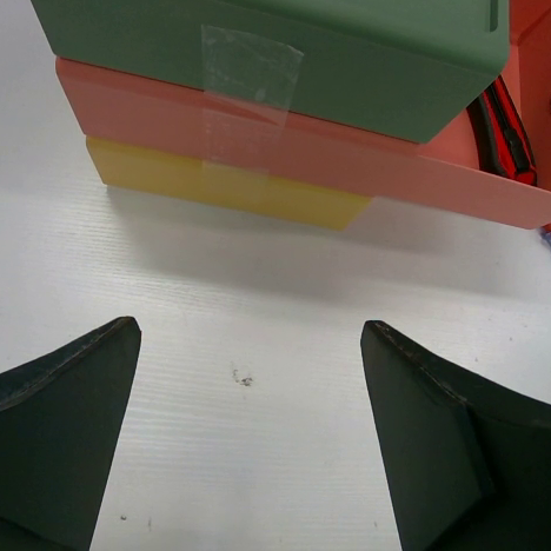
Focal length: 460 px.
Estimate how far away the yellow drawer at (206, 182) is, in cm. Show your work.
Physical size ≈ 19.5 cm
Edges: (92, 159), (358, 214)
Size in the image = √((358 − 92)² + (214 − 159)²) = 272 px
Distance from the camera = focal length × physical size ÷ size in the image = 460 × 19.5 ÷ 272 = 33.0 cm
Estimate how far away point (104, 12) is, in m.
0.187
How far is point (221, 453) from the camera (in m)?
0.332
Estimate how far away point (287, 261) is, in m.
0.375
